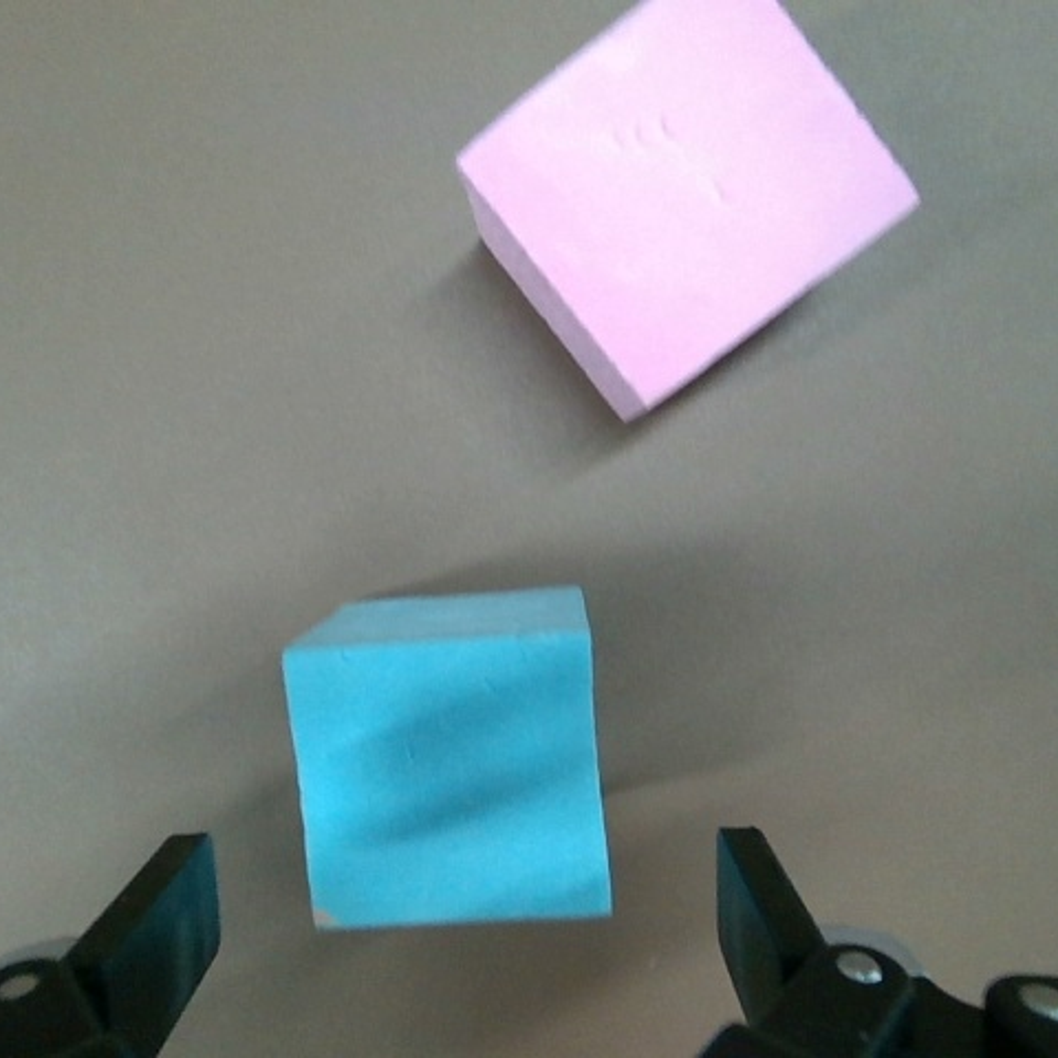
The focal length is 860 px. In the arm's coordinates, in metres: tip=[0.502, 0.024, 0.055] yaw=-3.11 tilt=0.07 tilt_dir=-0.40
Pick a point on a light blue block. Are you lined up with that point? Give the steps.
Light blue block: pixel (439, 710)
Going straight down, the gripper lands at: (471, 832)
Offset right in the picture ~ -0.005 m
Offset up in the picture ~ 0.025 m
Picture right, in the arm's axes = (cos(yaw), sin(yaw)) = (cos(-3.11), sin(-3.11)) = (-1.000, -0.032)
Picture up, in the arm's axes = (-sin(yaw), cos(yaw)) = (0.032, -1.000)
Move = offset right * picture right + offset up * picture up = -0.005 * (-1.000, -0.032) + 0.025 * (0.032, -1.000) = (0.006, -0.025) m
New position = tip + move = (0.502, 0.024) + (0.006, -0.025) = (0.508, -0.001) m
Length of the move = sqrt(0.006**2 + (-0.025)**2) = 0.026 m
Lined up (within 0.02 m)? 0.026 >= 0.02, so no
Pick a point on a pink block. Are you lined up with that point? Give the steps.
Pink block: pixel (688, 175)
Going straight down, the gripper lands at: (471, 832)
Offset right in the picture ~ 0.042 m
Offset up in the picture ~ 0.125 m
Picture right, in the arm's axes = (cos(yaw), sin(yaw)) = (cos(-3.11), sin(-3.11)) = (-1.000, -0.032)
Picture up, in the arm's axes = (-sin(yaw), cos(yaw)) = (0.032, -1.000)
Move = offset right * picture right + offset up * picture up = 0.042 * (-1.000, -0.032) + 0.125 * (0.032, -1.000) = (-0.038, -0.126) m
New position = tip + move = (0.502, 0.024) + (-0.038, -0.126) = (0.464, -0.102) m
Length of the move = sqrt((-0.038)**2 + (-0.126)**2) = 0.132 m
Lined up (within 0.02 m)? 0.132 >= 0.02, so no
